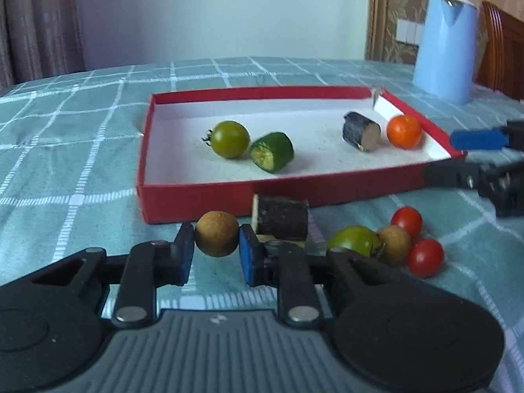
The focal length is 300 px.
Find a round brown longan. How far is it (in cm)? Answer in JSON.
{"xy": [216, 234], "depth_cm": 14.0}
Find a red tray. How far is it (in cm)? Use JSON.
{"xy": [305, 190], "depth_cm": 20.2}
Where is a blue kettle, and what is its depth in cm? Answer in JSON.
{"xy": [446, 48], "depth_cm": 45.0}
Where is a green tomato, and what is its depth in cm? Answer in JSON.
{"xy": [355, 240], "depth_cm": 15.0}
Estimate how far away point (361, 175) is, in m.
0.202
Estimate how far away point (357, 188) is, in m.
0.212
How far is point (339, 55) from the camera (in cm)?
111.9
